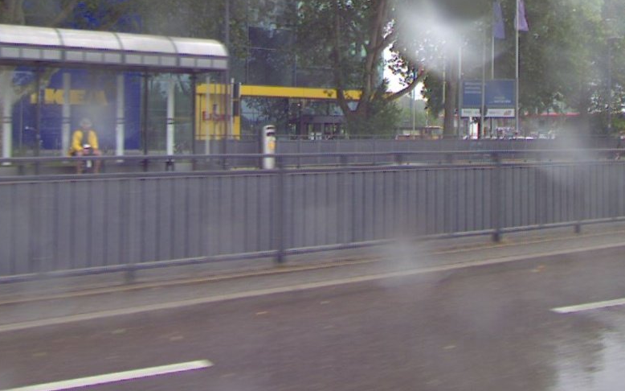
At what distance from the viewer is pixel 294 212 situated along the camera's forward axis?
23.5 feet

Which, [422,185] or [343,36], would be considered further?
[343,36]

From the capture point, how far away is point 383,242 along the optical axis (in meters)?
7.86

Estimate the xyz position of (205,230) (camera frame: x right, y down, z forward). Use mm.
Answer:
(-896, 276, 6587)

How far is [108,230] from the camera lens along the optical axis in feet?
20.2

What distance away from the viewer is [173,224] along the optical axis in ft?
21.3

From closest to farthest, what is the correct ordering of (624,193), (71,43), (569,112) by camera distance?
(624,193)
(71,43)
(569,112)

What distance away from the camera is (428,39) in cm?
4908

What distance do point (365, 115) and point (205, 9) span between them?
10006mm

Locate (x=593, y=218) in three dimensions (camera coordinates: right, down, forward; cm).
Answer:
(343, 25, 996)

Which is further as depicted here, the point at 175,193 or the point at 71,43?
the point at 71,43

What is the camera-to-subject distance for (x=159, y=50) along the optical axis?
707 inches

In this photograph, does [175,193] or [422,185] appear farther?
[422,185]

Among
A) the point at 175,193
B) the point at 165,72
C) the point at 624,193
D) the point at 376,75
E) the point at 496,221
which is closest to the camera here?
the point at 175,193

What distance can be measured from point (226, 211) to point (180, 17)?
31.3 m

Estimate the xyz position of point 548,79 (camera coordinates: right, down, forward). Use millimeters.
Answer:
(16015, -7639, 54063)

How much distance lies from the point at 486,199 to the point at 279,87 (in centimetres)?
5750

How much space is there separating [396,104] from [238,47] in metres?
10.4

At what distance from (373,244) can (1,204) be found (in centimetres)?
352

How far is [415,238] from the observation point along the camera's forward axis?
8157mm

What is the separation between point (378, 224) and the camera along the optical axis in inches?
304

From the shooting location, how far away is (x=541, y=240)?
332 inches

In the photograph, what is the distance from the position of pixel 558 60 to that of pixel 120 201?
167 feet
